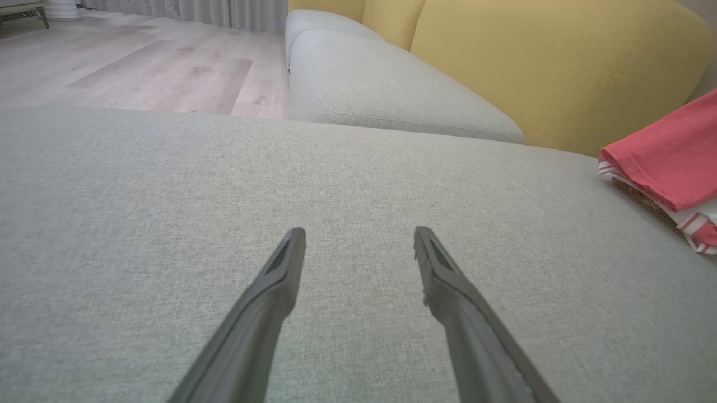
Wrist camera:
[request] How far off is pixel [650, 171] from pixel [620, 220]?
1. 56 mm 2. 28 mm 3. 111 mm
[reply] 3
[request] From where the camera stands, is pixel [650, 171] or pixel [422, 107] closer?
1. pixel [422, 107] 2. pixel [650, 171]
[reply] 2
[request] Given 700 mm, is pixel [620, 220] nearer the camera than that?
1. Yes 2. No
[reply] 1
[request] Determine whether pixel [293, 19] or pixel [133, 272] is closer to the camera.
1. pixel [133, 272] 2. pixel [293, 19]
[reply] 1
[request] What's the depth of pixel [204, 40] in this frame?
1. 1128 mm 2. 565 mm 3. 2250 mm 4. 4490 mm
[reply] 3
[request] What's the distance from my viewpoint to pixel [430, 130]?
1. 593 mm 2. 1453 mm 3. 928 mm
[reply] 1
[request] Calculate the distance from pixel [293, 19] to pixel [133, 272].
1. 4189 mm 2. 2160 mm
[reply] 2
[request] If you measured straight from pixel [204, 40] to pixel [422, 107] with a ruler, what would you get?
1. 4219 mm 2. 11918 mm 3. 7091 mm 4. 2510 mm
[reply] 4
